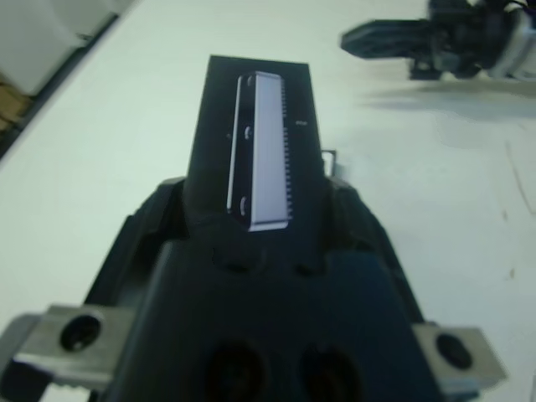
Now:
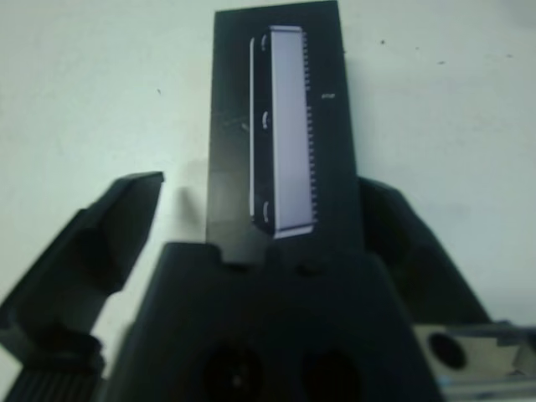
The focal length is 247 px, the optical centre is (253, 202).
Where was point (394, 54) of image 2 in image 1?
[373, 172]
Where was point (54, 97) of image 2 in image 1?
hidden
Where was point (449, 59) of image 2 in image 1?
[402, 177]
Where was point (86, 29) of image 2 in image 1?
hidden
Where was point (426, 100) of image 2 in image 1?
[385, 196]
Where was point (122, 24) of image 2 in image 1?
hidden
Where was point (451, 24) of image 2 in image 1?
[409, 160]
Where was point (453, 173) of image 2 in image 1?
[392, 232]
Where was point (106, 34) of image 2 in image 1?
hidden
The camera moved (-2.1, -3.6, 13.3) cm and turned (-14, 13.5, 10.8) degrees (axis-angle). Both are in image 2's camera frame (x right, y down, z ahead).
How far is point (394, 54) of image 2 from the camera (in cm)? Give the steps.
Match in image 1: (373, 172)
Lens distortion: small
With the camera's turn undone = (373, 172) rotated by (14, -13.5, -10.8) degrees = (300, 96)
Shift in x = 300 − 394 = -94 px
Pixels from centre = 300 − 253 = 47 px
Depth = (focal length × move right − pixels from centre × move ahead) ÷ shift = (247 × (-2.1) − 47 × 13.3) ÷ (-94) = (-518.7 − 625.1) ÷ (-94) = -1143.8 ÷ (-94) = 12.2 cm
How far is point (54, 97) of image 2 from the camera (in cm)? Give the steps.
Match in image 1: hidden, so can't triangulate
Depth ≈ 14.1 cm
